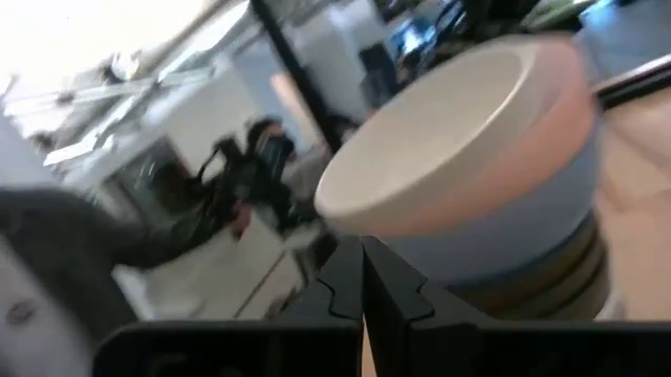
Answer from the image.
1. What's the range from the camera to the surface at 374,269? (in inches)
3.3 in
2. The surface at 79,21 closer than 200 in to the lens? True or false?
true
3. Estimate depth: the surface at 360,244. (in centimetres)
9.7 cm
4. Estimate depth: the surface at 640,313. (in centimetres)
26.8 cm
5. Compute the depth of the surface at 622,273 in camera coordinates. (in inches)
12.1 in
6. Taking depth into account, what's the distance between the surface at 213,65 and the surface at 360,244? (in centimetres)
465.4 cm
